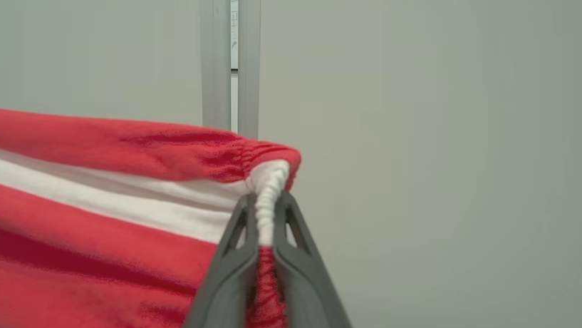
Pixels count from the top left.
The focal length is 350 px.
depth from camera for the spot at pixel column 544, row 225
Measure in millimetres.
In this image, the depth of the spot at pixel column 544, row 225 is roughly 426 millimetres.
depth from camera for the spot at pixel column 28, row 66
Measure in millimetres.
In this image, the depth of the spot at pixel column 28, row 66 is roughly 445 millimetres.
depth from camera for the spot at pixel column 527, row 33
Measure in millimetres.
In this image, the depth of the spot at pixel column 527, row 33 is roughly 387 millimetres.
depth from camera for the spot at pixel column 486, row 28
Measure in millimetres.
In this image, the depth of the spot at pixel column 486, row 28 is roughly 389 millimetres.
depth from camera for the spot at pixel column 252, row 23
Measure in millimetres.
In this image, the depth of the spot at pixel column 252, row 23 is roughly 405 millimetres.
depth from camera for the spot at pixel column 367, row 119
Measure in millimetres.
In this image, the depth of the spot at pixel column 367, row 119 is roughly 420 millimetres.
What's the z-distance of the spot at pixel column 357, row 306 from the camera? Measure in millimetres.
The distance between the lens and the spot at pixel column 357, row 306 is 480 millimetres.
